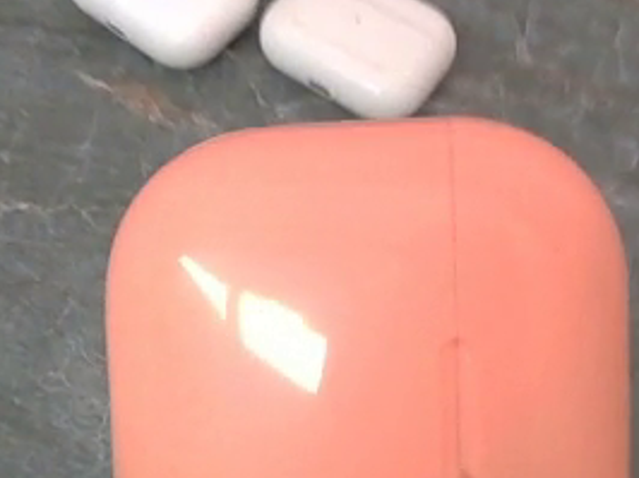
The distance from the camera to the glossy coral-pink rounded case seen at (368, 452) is 0.07 metres.
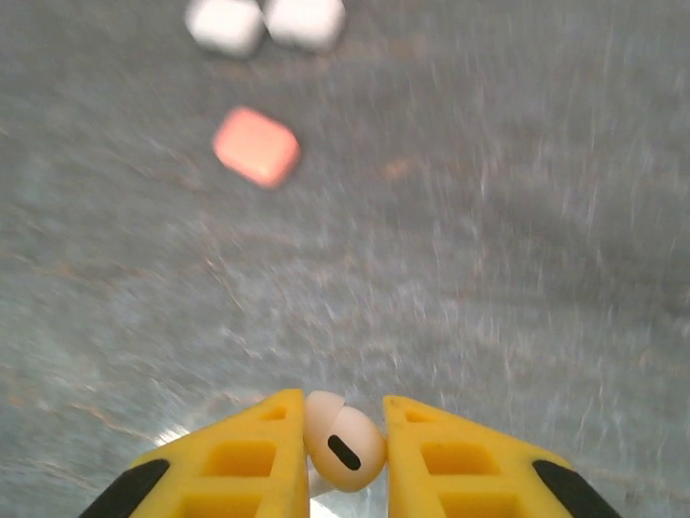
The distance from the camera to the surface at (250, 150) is 0.30 metres.
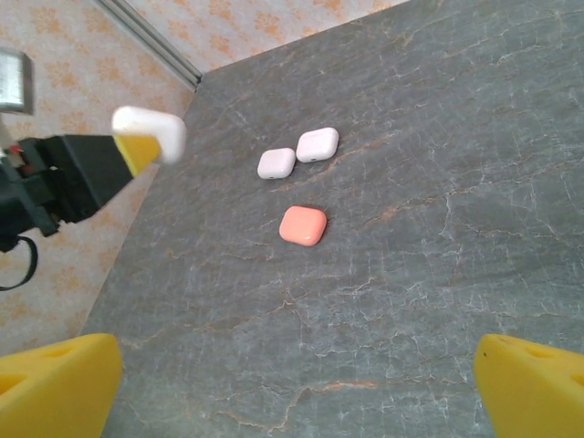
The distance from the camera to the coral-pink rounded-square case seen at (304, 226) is 0.41 metres.
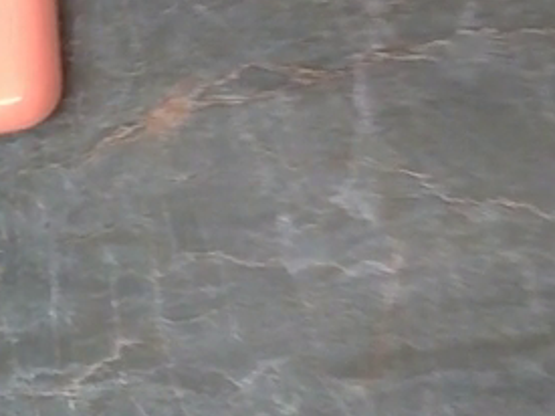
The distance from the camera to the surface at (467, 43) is 0.23 metres.
